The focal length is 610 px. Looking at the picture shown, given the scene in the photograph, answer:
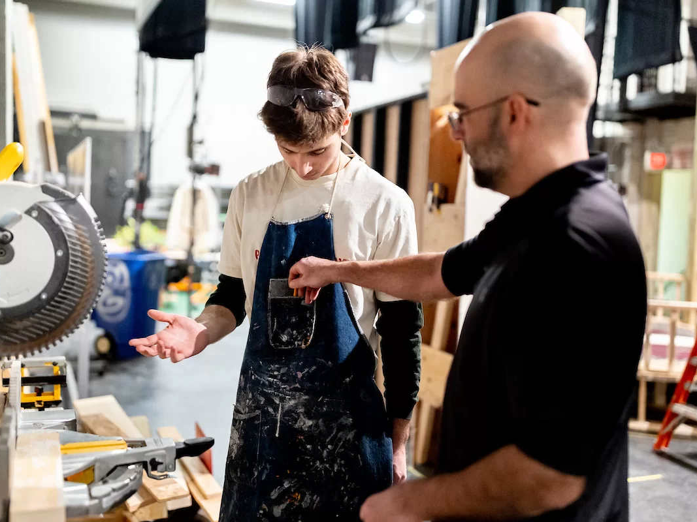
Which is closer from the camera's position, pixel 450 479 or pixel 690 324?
pixel 450 479

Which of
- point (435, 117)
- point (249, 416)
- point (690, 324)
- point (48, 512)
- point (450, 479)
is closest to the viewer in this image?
point (48, 512)

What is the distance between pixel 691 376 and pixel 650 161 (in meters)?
4.98

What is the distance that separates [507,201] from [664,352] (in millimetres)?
4624

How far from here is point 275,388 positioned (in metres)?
1.44

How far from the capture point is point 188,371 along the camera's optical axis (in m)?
5.58

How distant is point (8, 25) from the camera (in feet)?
11.6

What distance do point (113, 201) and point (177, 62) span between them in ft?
7.15

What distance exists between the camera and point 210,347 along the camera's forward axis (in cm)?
664

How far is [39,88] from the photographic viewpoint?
6.84 meters

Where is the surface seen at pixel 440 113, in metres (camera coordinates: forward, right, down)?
(3.46, 0.52, -0.84)

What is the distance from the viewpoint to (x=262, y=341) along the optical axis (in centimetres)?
146

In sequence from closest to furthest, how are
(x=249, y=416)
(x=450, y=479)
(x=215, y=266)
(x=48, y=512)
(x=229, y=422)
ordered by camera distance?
(x=48, y=512), (x=450, y=479), (x=249, y=416), (x=229, y=422), (x=215, y=266)

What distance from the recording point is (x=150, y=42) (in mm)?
3842

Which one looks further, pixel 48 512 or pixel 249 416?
pixel 249 416

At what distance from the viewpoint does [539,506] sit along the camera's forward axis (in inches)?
33.8

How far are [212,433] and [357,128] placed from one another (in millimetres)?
2605

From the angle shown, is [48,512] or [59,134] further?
[59,134]

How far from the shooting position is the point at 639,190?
9034 millimetres

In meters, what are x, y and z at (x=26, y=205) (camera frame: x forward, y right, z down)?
(0.99, -0.53, -0.09)

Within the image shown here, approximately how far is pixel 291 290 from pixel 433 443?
8.87 ft

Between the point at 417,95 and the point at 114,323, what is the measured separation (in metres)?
3.51

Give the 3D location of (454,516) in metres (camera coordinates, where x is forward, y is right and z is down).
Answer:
(0.91, 0.16, 0.38)
